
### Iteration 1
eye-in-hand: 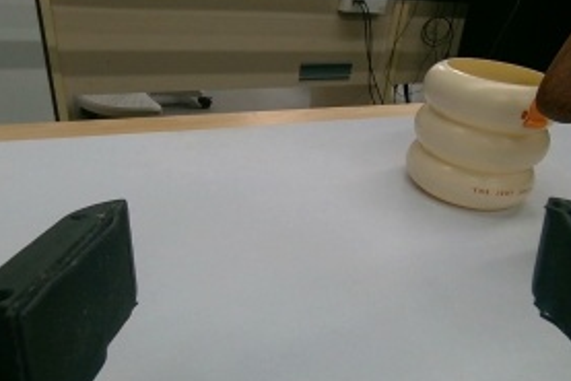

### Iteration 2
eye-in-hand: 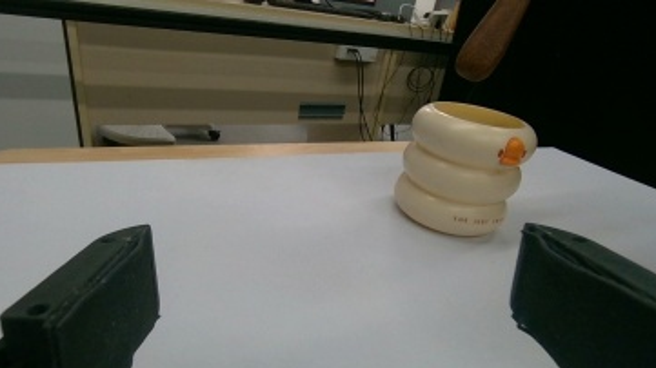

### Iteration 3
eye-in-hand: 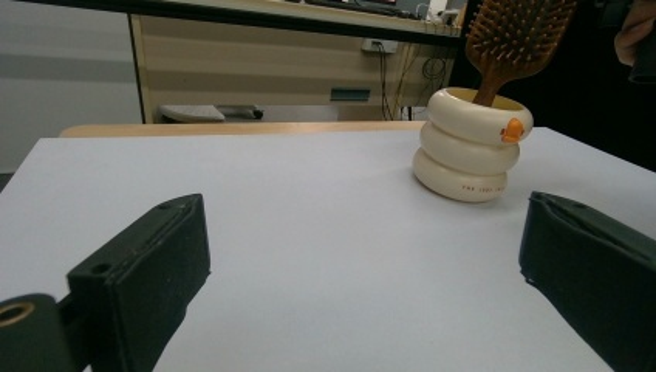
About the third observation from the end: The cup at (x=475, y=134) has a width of 0.098 metres.
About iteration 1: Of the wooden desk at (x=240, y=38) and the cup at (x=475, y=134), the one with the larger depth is the wooden desk.
